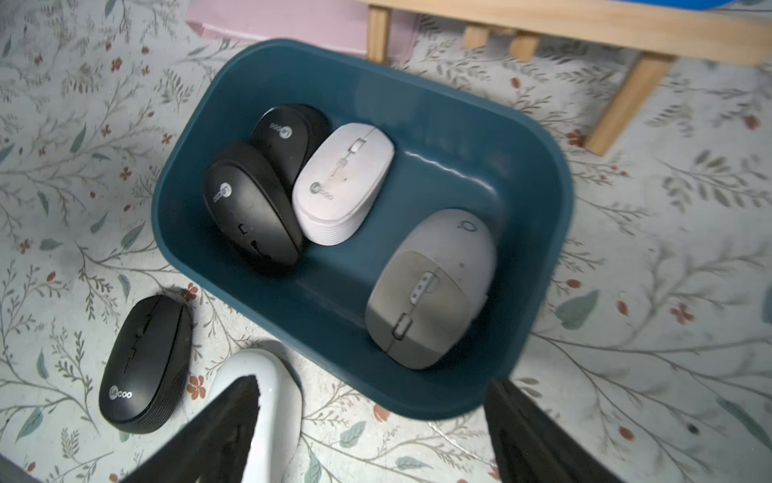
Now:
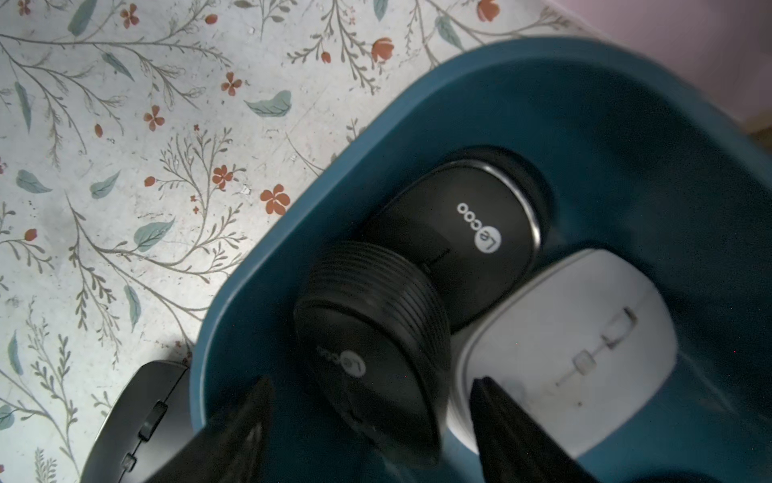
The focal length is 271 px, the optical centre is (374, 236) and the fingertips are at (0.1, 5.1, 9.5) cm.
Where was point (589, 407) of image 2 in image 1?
[351, 179]
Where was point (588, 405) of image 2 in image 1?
[350, 178]
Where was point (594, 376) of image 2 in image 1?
[348, 166]
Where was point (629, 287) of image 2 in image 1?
[361, 131]
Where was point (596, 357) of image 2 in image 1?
[347, 158]
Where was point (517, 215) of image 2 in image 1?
[295, 117]
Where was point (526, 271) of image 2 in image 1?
[310, 141]
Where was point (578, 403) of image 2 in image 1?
[345, 179]
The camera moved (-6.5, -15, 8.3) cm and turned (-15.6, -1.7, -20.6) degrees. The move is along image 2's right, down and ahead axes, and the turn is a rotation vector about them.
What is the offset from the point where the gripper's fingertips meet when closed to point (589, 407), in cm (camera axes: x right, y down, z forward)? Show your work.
In image 1: (351, 179)
Lens distortion: small
Without the rotation = (351, 179) rotated by (15.6, 1.7, 20.6) degrees = (395, 93)
Disparity in y = 93 − 407 = -314 px
Pixels from centre = 93 − 236 = -143 px
Depth = (focal length × move down − pixels from centre × move ahead) / disparity = (271 × (-15) − (-143) × 8.3) / (-314) = (-4065 − (-1186.9)) / (-314) = -2878.1 / (-314) = 9.2 cm
Right of the camera ≈ 7.3 cm
Down from the camera ≈ 5.4 cm
Offset = (right, down, depth) − fingertips = (7.3, 5.4, 9.2) − (0.1, 5.1, 9.5) = (7.2, 0.3, -0.3) cm
Would the fingertips close on that exact spot? no
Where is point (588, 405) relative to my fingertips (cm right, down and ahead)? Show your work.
In image 1: (350, 178)
Lens distortion: small
Without the rotation = (350, 178) rotated by (15.6, 1.7, 20.6) degrees = (394, 92)
Disparity in y = 92 − 405 = -313 px
Pixels from centre = 92 − 236 = -144 px
Depth = (focal length × move down − pixels from centre × move ahead) / disparity = (271 × (-15) − (-144) × 8.3) / (-313) = (-4065 − (-1195.2)) / (-313) = -2869.8 / (-313) = 9.2 cm
Right of the camera ≈ 7.3 cm
Down from the camera ≈ 5.3 cm
Offset = (right, down, depth) − fingertips = (7.3, 5.3, 9.2) − (0.1, 5.1, 9.5) = (7.2, 0.2, -0.3) cm
Would the fingertips close on that exact spot? no
